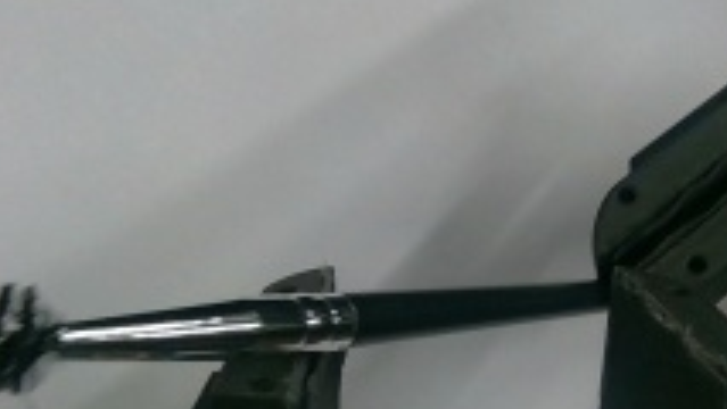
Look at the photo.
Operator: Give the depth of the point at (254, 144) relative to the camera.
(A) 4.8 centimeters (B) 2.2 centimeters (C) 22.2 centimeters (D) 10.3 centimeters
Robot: C
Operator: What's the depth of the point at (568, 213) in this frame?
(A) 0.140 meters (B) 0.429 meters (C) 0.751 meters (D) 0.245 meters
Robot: D
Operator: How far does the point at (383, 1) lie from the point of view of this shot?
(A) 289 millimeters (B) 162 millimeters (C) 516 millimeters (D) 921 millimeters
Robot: A
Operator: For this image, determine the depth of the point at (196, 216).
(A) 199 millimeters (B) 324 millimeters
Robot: A
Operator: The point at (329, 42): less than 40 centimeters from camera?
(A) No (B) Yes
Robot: B
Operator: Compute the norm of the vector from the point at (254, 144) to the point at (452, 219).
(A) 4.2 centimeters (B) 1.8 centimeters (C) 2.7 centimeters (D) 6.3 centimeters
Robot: D
